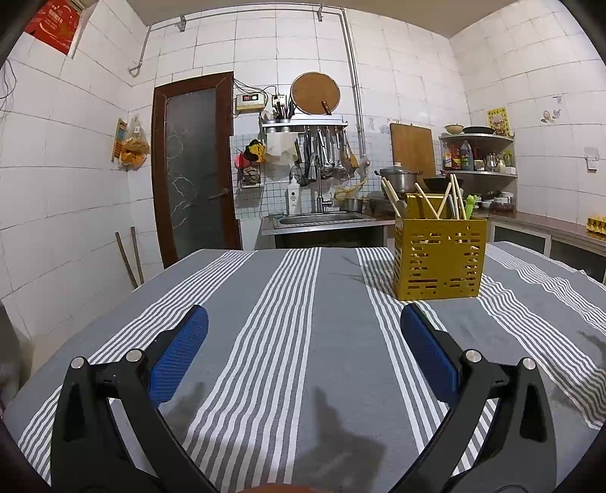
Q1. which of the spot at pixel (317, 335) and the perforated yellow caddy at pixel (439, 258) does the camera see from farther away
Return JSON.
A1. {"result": "perforated yellow caddy at pixel (439, 258)"}

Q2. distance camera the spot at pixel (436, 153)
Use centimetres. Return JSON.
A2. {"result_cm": 171}

